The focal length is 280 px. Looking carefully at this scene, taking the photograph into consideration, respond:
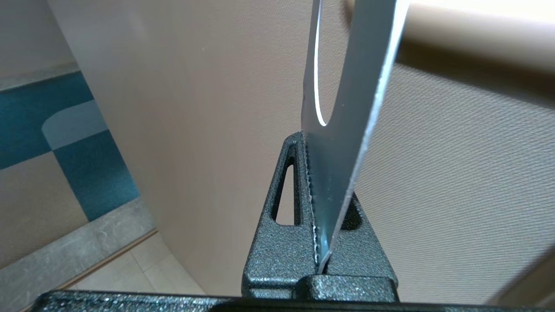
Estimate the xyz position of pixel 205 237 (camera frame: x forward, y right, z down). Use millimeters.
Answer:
(578, -149, 165)

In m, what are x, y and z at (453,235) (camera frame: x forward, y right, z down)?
(0.147, 0.093, 0.041)

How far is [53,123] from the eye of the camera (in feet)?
5.590

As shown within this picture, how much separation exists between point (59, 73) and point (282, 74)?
8.871 feet

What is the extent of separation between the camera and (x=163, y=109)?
1.285 ft

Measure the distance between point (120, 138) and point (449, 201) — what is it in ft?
2.629

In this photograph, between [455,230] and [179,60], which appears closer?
[455,230]

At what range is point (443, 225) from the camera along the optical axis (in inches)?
5.82

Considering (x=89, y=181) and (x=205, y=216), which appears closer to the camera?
(x=205, y=216)

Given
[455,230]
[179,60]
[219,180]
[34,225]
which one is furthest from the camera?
[34,225]

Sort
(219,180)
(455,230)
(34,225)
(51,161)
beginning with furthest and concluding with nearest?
(51,161)
(34,225)
(219,180)
(455,230)

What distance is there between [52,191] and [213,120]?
141.0 centimetres

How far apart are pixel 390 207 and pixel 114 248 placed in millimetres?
1194

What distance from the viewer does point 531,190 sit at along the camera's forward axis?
0.361 ft

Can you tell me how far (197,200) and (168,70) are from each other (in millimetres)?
245

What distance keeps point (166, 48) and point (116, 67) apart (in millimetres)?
230

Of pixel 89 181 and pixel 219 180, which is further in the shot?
pixel 89 181

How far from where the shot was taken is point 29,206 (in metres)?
1.231

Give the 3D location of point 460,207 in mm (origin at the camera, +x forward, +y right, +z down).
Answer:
(136, 90, 25)

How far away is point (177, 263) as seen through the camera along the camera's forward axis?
104.7 centimetres

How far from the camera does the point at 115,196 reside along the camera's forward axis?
4.146 feet

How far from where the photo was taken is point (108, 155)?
1.474 metres

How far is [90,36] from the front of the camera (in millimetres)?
480
